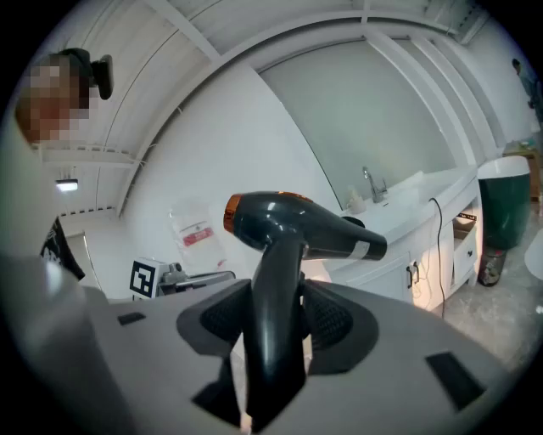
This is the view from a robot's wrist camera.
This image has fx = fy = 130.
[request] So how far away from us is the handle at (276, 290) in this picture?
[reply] Roughly 91 millimeters.
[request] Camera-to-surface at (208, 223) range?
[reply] Roughly 758 millimeters.
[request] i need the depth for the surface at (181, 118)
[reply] Roughly 1144 millimeters.
